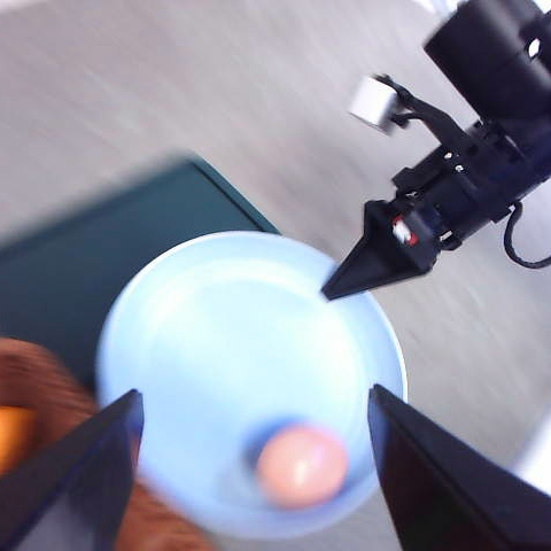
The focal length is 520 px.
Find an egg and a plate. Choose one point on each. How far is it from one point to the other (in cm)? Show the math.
Egg: pixel (303, 459), depth ≈ 28.9 cm
Plate: pixel (232, 343), depth ≈ 33.9 cm
Difference across the image ≈ 7.1 cm
Depth difference = 33.9 − 28.9 = 5.0 cm
Distance = √(difference across the image² + depth difference²) = √(7.1² + 5.0²) = 8.7 cm
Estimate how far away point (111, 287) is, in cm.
46.9
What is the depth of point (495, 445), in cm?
45.6
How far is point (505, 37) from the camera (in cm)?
27.7
